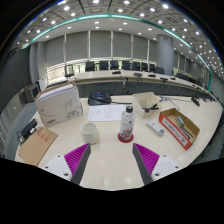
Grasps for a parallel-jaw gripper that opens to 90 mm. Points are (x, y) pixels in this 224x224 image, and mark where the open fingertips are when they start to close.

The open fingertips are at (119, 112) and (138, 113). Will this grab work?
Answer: Yes

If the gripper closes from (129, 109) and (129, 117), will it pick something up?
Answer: Yes

